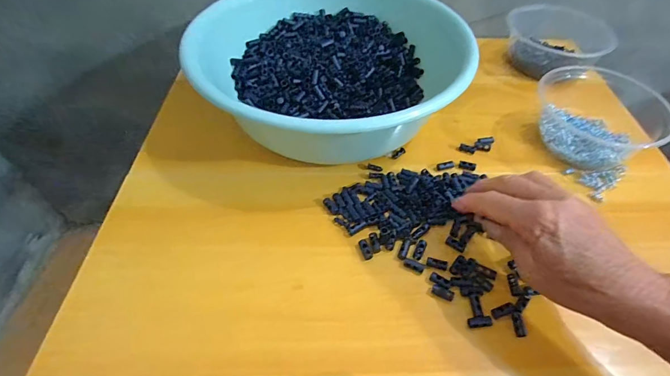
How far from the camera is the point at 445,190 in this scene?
355 mm

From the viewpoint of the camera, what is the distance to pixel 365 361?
10.49 inches

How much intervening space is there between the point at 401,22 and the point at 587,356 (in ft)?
1.372

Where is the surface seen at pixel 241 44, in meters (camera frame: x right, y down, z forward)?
(-0.115, -0.178, 0.466)

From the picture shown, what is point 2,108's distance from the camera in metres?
0.751

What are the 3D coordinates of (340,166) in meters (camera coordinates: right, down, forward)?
(0.007, -0.023, 0.399)

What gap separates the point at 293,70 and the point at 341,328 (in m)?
0.307

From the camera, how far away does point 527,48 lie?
1.642ft

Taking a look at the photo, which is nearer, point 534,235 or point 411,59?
point 534,235

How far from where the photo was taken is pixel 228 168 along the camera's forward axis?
0.406 m

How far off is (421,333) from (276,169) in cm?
22.2

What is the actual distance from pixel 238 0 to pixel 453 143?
30.8cm

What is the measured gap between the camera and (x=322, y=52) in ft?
1.482

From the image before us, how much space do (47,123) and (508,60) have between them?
91.3 centimetres

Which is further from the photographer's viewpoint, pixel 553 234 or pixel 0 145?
pixel 0 145

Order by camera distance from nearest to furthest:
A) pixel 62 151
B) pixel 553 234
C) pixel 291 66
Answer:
pixel 553 234 → pixel 291 66 → pixel 62 151

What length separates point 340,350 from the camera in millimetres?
271

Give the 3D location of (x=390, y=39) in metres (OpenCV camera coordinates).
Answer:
(0.073, -0.193, 0.474)

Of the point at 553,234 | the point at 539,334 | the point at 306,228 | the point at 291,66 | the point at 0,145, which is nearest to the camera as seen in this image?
the point at 553,234

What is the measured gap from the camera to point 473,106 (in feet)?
1.513

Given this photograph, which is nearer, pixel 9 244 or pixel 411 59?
pixel 411 59

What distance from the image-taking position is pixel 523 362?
265mm

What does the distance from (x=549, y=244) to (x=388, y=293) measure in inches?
5.11
